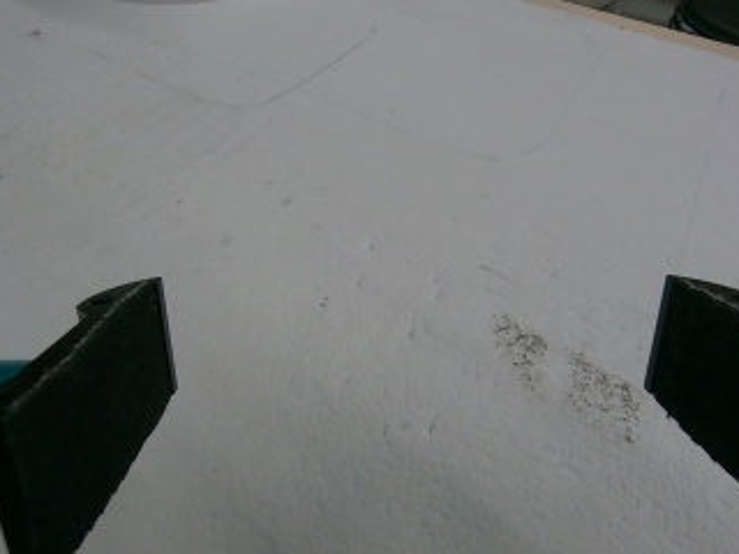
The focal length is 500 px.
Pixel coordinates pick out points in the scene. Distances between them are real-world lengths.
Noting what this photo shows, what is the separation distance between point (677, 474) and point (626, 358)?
3.8 centimetres

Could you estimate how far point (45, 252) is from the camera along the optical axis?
18.1 centimetres

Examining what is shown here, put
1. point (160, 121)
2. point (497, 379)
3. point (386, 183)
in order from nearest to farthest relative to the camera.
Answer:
point (497, 379) → point (386, 183) → point (160, 121)

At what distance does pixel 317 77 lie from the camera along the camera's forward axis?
0.279 m

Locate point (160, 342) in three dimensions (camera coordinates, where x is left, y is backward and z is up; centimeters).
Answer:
(3.7, -8.9, -1.2)

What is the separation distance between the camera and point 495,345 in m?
0.168

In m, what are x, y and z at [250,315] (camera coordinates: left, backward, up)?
(0.040, -0.169, -0.013)

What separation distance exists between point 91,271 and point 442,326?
12.6 centimetres

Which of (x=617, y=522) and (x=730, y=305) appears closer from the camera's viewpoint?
(x=730, y=305)

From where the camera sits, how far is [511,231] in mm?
206

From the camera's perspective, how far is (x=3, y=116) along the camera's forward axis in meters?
0.237

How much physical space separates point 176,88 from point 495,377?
0.720ft

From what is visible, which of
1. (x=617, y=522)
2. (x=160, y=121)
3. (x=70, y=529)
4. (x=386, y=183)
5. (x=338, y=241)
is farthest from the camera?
(x=160, y=121)

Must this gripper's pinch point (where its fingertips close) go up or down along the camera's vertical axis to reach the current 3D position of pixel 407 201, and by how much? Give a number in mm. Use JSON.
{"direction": "up", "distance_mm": 38}

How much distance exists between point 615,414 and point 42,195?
0.228 meters

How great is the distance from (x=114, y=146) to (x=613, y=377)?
22.6 centimetres

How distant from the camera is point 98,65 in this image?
274 millimetres

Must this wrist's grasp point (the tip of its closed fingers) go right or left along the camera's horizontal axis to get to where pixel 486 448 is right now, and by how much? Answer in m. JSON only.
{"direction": "right", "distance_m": 0.028}

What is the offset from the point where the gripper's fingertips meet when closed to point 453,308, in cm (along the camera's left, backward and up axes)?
(-2.4, -6.5, -0.5)

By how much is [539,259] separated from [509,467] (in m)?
0.086

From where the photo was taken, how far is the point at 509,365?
163mm

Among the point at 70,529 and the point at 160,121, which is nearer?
the point at 70,529

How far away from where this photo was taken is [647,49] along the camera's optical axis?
1.081 ft

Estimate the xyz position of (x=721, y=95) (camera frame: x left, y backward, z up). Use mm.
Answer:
(-203, -294, 105)

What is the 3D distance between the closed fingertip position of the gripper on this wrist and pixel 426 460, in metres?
0.054

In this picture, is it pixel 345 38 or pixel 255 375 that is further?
pixel 345 38

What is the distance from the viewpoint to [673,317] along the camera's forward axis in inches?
3.46
